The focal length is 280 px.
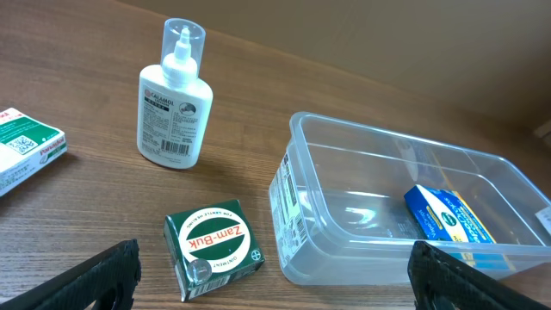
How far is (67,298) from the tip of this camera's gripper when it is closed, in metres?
0.057

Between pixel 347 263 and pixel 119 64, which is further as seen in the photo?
pixel 119 64

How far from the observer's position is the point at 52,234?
0.204 metres

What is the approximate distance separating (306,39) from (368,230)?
16.71 inches

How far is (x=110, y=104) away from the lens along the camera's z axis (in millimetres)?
316

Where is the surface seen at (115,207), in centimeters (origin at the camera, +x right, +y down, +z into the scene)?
(-13.6, 4.4, 23.5)

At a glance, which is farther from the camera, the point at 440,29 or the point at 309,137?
the point at 440,29

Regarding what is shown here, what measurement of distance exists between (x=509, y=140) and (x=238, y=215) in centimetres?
79.7

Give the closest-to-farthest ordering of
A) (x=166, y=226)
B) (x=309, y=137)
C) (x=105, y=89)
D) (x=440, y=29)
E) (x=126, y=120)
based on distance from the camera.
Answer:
(x=166, y=226) < (x=309, y=137) < (x=126, y=120) < (x=105, y=89) < (x=440, y=29)

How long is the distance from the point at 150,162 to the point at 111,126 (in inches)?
2.49

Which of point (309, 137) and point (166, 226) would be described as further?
point (309, 137)

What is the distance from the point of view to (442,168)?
1.150 ft

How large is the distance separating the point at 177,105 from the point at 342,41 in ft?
1.553

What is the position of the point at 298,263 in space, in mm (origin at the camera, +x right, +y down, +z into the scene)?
(17, 86, 224)

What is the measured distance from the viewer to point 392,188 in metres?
0.366

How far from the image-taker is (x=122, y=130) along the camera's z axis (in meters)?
0.296

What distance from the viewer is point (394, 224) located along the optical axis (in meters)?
0.343

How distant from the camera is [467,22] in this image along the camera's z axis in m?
0.592

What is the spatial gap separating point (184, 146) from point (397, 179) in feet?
0.848

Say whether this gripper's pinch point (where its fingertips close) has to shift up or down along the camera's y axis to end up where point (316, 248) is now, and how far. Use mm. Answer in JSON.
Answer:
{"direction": "down", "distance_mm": 32}

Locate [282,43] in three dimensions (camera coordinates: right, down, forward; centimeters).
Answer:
(1.3, -23.6, 58.7)

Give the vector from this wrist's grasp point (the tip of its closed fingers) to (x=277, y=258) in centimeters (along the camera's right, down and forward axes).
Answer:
(0.2, 6.0, 16.0)

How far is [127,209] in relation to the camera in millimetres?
237

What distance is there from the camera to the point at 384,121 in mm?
536

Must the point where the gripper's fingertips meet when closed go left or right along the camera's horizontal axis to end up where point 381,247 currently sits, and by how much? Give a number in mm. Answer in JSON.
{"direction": "right", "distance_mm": 73}

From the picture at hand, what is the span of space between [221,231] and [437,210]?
0.261 meters

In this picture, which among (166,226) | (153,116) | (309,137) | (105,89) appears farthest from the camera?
(105,89)
